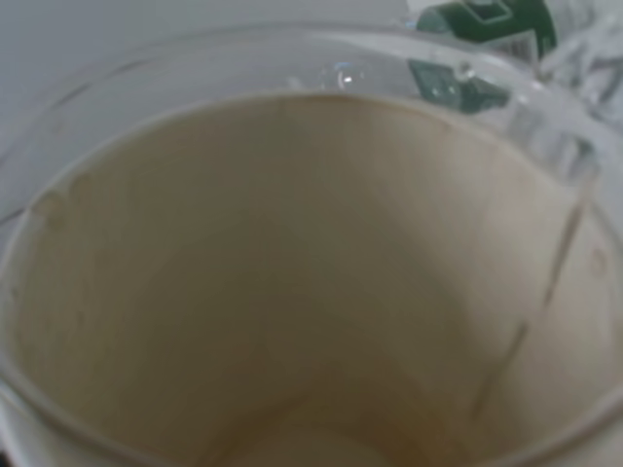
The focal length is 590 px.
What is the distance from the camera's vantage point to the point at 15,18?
1.062 feet

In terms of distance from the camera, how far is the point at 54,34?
318 millimetres

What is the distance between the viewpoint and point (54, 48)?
314mm
